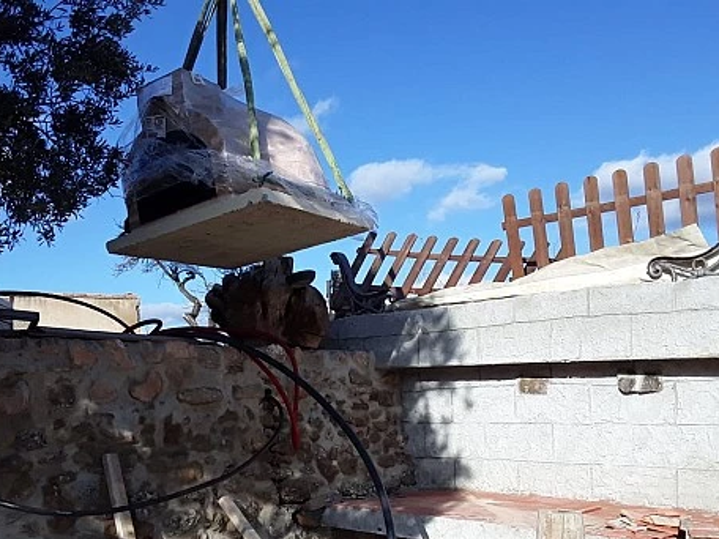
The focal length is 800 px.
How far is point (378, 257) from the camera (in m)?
5.422
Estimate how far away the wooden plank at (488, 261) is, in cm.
567.2
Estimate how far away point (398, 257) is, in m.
5.514
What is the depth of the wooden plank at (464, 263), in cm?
571.9
